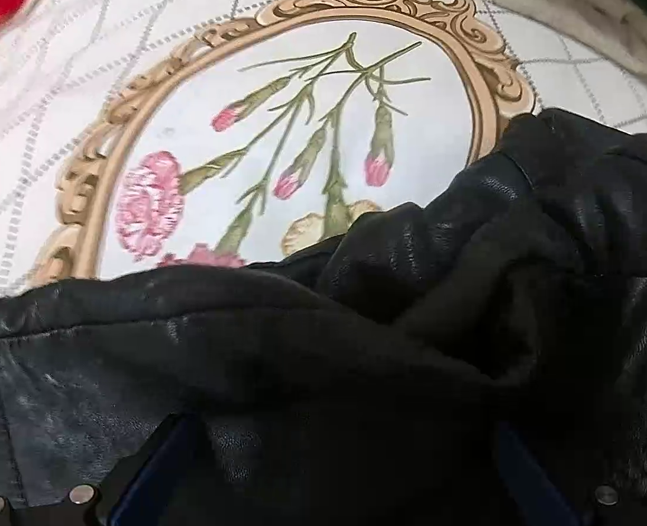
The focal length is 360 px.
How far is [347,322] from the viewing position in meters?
0.09

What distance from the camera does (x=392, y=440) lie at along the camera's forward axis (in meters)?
0.09

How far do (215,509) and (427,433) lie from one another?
0.07 m

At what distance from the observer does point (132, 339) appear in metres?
0.09

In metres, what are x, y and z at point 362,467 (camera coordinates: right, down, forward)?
(0.010, 0.055, 0.087)

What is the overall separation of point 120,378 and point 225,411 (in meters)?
0.03

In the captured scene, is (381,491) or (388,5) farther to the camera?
(388,5)

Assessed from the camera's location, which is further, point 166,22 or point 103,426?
point 166,22

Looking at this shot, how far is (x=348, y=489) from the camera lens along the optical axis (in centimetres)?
8.6

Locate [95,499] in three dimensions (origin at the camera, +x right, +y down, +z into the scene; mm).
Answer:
(-52, 50, 57)

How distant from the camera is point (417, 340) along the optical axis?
92mm

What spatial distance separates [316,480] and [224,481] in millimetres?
27

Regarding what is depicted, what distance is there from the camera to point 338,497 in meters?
0.09

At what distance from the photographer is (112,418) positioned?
92 millimetres

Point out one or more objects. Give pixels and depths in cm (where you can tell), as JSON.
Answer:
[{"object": "white quilt", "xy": [42, 106]}, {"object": "black leather jacket", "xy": [397, 359], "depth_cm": 9.0}]

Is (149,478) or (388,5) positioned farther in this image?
(388,5)

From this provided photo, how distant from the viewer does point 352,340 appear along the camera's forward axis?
90mm
